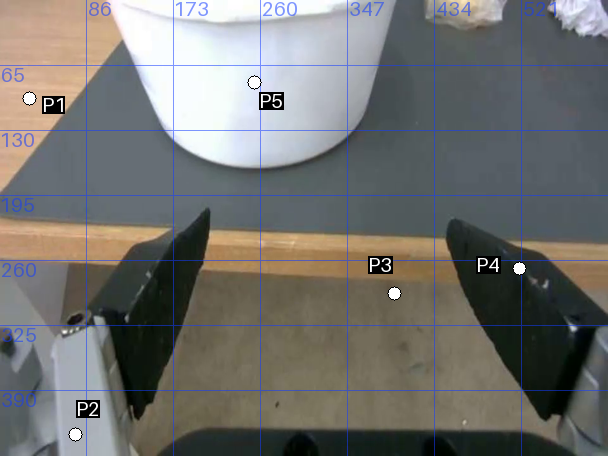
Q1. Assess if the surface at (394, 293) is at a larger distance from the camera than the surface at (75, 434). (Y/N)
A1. Y

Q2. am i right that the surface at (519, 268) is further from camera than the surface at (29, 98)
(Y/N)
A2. N

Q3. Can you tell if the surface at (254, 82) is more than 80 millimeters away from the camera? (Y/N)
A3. Y

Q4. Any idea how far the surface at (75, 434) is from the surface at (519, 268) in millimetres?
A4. 110 millimeters

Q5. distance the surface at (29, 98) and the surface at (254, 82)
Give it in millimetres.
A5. 230 millimeters

